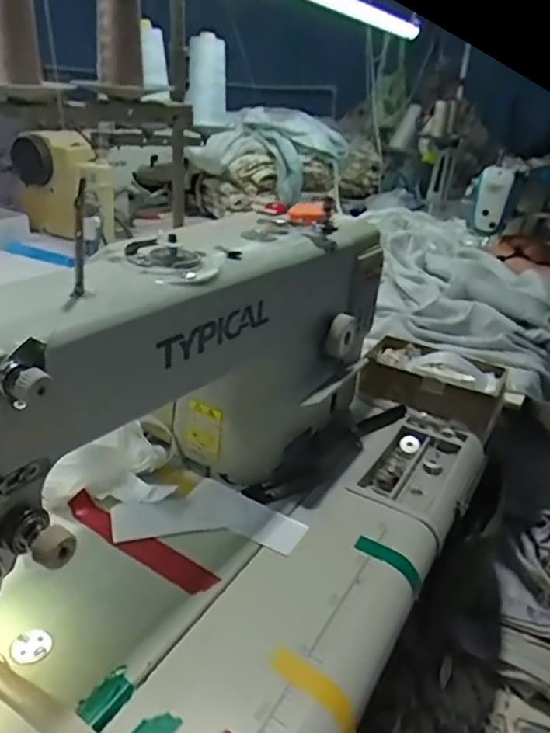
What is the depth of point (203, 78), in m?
1.089
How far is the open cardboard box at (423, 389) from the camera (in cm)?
70.3
